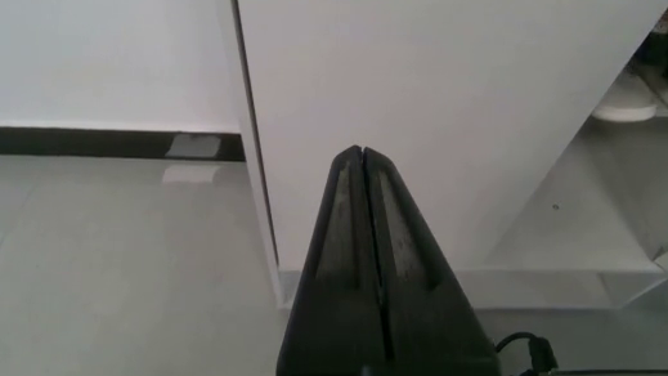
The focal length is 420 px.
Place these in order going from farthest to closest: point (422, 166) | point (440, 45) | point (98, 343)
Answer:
point (98, 343)
point (422, 166)
point (440, 45)

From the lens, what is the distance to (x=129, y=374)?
48.7 centimetres

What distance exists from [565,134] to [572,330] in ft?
1.234

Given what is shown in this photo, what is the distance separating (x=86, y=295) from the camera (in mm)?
531

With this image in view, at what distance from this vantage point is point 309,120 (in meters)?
0.282

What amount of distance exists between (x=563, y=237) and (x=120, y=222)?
1.891 feet

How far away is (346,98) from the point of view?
0.266 meters

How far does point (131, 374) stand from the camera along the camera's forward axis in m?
0.487

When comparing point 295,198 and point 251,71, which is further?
point 295,198

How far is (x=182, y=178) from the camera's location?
2.083 ft

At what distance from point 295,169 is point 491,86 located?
15.0 centimetres

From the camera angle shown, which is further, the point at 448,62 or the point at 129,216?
the point at 129,216

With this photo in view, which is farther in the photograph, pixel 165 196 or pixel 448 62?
pixel 165 196

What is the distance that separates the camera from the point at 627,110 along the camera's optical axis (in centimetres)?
32.8

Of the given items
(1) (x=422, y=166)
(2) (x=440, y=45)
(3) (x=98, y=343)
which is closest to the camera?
(2) (x=440, y=45)

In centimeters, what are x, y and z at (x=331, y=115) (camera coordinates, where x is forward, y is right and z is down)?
(27.8, -0.2, -4.8)

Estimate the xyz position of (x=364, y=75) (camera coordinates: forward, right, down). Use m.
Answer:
(0.251, 0.018, -0.067)

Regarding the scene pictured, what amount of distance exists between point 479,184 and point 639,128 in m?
0.315

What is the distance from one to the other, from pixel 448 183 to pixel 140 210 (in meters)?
0.453

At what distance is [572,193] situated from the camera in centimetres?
52.2

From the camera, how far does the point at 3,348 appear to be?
49.0 centimetres

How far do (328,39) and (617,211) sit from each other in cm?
46.0

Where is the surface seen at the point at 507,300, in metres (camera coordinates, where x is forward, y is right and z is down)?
(0.560, 0.229, 0.149)
